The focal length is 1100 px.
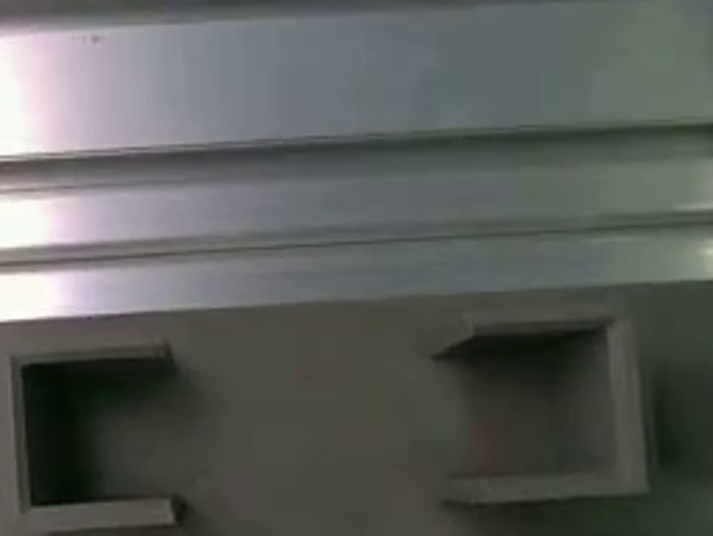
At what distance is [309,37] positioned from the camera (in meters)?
0.276

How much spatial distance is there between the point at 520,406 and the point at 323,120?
8.2 centimetres

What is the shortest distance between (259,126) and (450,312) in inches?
2.50

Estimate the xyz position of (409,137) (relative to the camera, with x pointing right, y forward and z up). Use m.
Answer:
(0.012, 0.275, 0.030)

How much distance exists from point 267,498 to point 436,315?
5.8cm

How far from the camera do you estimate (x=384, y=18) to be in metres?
0.279

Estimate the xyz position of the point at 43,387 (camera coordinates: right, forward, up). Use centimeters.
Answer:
(-6.6, 22.5, -2.5)

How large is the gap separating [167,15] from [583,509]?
0.153 meters

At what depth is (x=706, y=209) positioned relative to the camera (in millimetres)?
283

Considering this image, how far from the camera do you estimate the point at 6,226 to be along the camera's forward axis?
10.17 inches

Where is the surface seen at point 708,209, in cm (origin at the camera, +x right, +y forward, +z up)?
(8.4, 28.3, 1.3)

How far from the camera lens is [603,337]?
0.749 ft

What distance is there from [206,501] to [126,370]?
0.035m

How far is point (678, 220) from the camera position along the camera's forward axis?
0.282m

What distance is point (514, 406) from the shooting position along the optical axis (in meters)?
0.260

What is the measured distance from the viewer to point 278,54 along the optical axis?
0.274 meters

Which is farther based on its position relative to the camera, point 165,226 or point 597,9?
point 597,9

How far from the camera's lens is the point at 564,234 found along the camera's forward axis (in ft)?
0.910

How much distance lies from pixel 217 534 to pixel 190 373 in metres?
0.038

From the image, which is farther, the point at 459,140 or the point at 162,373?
the point at 459,140
